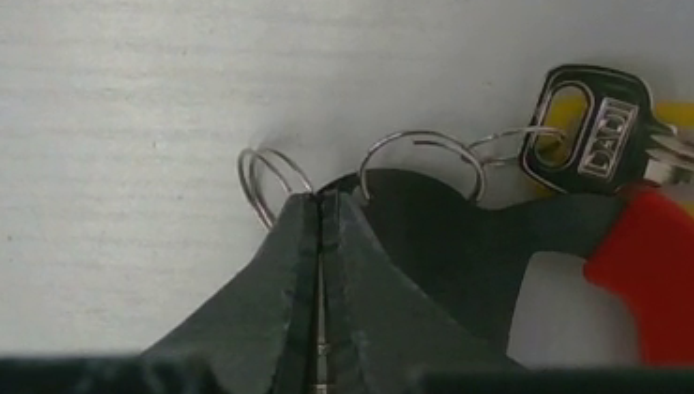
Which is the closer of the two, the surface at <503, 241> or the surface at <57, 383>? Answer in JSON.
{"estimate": "surface at <57, 383>"}
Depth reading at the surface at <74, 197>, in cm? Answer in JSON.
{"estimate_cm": 17.0}
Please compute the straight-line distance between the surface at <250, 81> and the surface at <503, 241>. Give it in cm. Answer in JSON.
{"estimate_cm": 5.8}
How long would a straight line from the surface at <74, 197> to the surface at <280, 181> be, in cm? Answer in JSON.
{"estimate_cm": 4.5}
